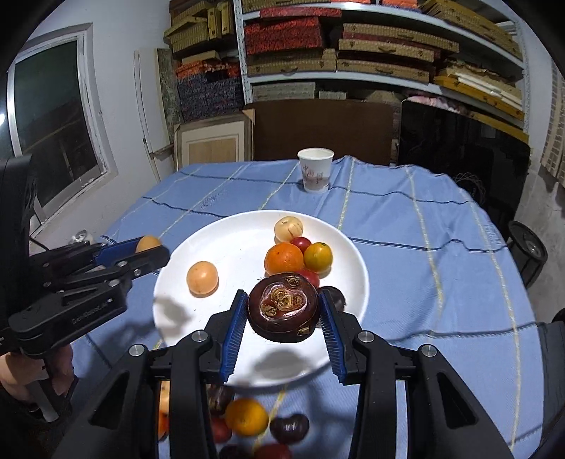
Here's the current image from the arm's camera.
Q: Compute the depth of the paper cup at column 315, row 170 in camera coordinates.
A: It's about 41.1 centimeters away.
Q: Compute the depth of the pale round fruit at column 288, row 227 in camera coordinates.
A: It's about 29.7 centimeters away.
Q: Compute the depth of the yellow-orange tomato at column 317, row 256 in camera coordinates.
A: It's about 25.3 centimeters away.
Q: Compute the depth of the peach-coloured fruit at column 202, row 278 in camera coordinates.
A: It's about 24.6 centimeters away.
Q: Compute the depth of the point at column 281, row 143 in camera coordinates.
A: It's about 122.8 centimeters away.
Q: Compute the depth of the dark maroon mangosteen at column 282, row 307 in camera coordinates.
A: It's about 10.8 centimeters away.
